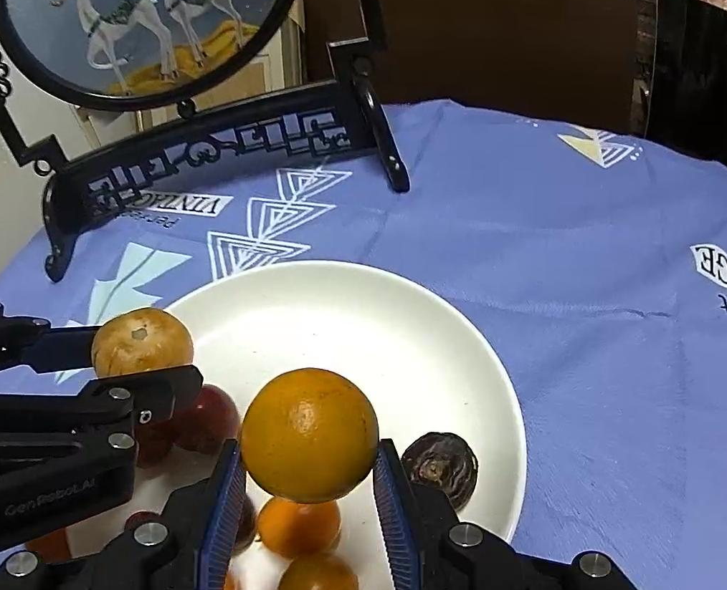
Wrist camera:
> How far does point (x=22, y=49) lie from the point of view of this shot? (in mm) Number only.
286
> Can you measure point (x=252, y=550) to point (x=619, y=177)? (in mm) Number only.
460
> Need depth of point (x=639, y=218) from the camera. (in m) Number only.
0.344
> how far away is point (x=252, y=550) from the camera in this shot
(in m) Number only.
0.194
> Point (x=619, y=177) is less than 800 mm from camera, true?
Yes
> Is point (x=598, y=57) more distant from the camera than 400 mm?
Yes
